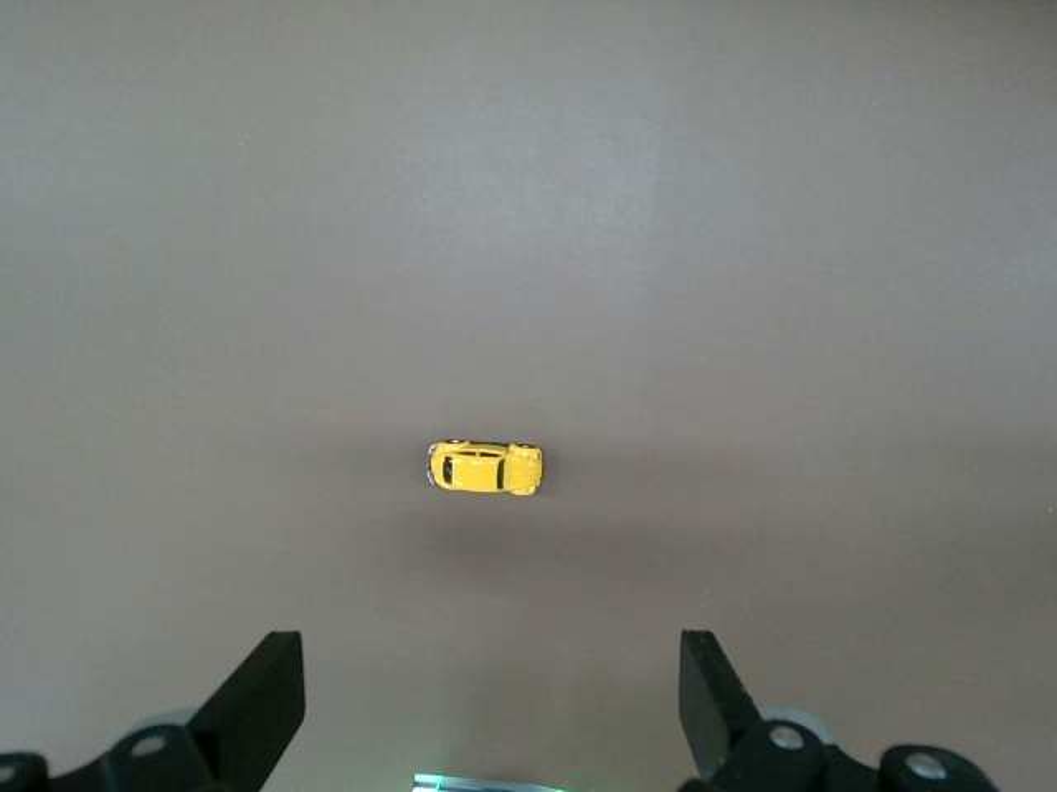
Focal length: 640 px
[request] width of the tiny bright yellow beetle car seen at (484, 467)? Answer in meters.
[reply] approx. 0.046m
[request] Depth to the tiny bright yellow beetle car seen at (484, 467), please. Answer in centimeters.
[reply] approx. 59.1cm
